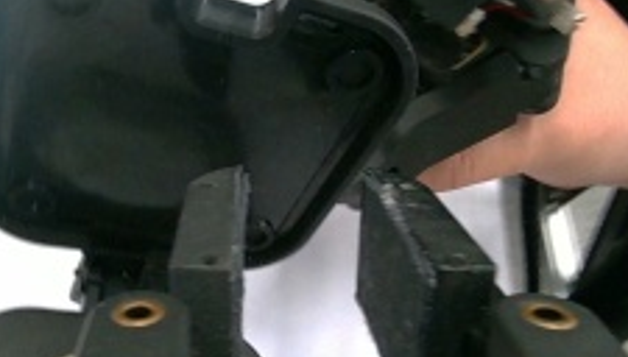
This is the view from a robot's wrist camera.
Where along the depth axis is the point at column 464, row 121, counting from the camera?
Approx. 161mm

I'm checking: the black lid at column 182, row 99 further than 140mm from the camera?
No

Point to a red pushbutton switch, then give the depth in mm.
Red pushbutton switch not found

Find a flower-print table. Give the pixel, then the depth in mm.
No flower-print table in view

